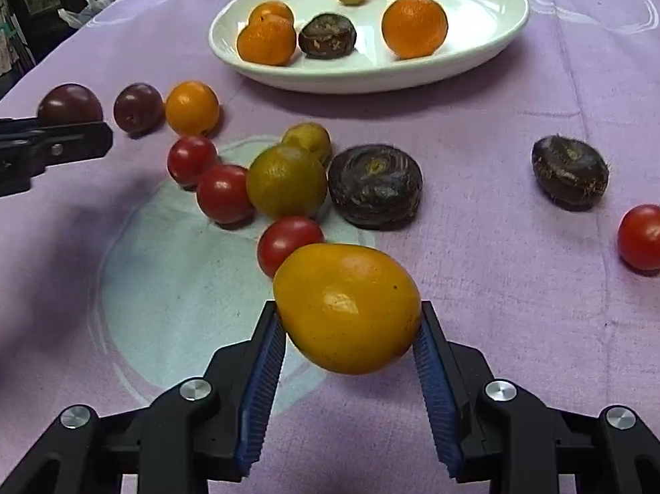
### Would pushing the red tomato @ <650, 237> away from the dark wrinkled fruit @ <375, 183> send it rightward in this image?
yes

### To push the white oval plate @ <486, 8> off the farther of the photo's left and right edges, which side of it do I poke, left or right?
right

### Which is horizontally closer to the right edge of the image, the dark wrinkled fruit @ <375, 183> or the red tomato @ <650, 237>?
the red tomato

